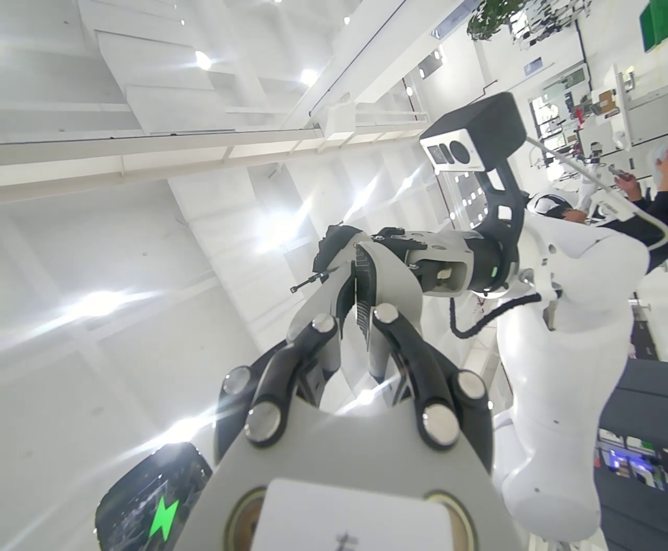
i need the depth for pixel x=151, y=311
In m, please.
3.93
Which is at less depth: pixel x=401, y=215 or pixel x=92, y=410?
pixel x=92, y=410
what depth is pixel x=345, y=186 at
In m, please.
6.23
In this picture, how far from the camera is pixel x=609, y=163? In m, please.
1.91
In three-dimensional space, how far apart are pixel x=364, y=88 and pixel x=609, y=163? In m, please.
4.26
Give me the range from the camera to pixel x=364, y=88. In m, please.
4.67
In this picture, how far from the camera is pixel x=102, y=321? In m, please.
3.57
